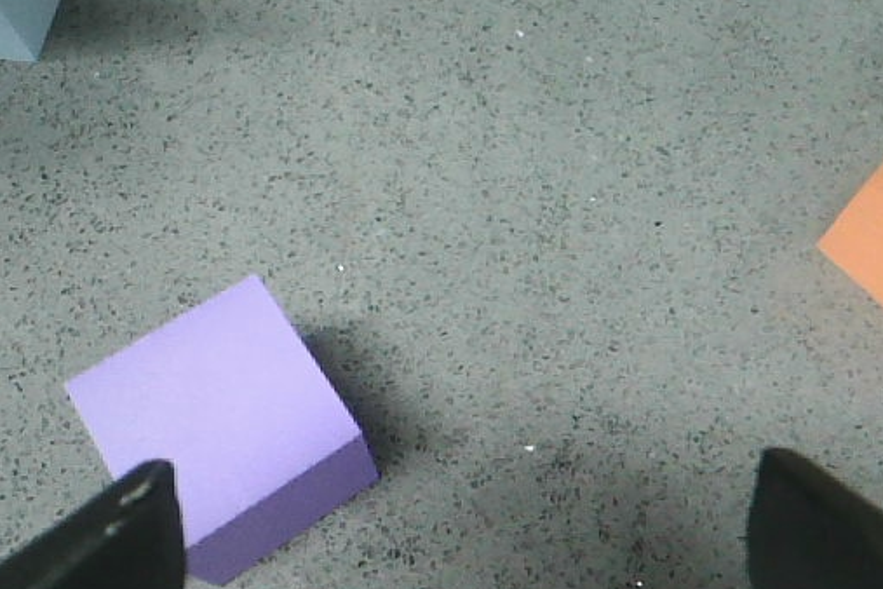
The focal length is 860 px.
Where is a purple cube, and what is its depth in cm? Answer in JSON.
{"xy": [222, 392], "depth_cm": 24.0}
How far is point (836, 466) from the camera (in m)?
0.294
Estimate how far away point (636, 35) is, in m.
0.368
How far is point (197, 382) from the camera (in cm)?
24.1
